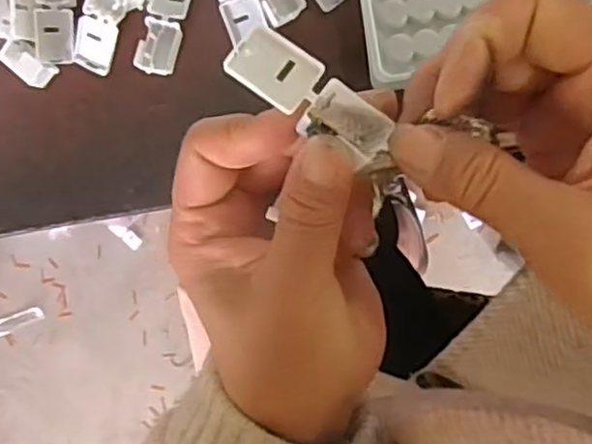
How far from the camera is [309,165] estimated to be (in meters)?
0.216

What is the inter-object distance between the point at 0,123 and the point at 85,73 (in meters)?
0.052

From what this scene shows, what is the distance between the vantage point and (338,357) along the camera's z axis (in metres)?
0.241

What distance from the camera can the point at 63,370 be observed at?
1.110m

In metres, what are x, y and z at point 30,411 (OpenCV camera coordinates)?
(-0.424, 0.296, 1.113)

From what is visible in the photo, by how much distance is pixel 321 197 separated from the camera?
221mm

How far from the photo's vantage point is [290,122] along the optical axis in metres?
0.220

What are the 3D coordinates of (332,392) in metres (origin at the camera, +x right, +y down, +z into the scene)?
(0.011, 0.057, 0.247)

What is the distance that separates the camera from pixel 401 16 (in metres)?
0.305

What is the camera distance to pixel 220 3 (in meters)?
0.332

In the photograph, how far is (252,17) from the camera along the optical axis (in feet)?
1.095

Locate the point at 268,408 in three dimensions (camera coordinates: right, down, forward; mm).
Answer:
(-10, 62, 245)

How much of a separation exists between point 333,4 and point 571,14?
158 mm

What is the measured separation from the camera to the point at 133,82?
33.8 centimetres
